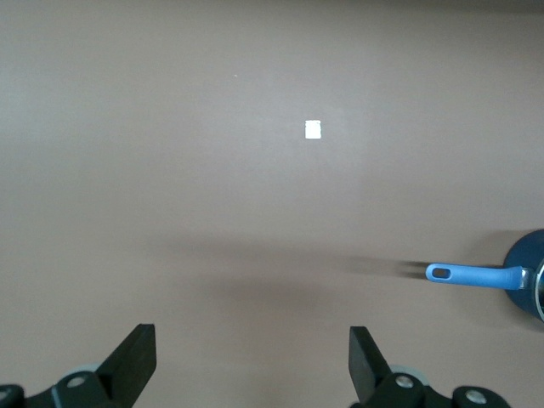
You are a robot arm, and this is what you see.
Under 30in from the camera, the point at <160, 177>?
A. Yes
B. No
A
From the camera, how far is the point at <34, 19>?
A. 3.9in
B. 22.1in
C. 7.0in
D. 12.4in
B
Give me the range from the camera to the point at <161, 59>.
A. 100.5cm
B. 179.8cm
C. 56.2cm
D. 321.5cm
C
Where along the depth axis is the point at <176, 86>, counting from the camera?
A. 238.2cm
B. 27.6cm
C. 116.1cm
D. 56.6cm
D
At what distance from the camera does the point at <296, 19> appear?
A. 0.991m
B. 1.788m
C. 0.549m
C
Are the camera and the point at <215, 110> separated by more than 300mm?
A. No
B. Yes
B
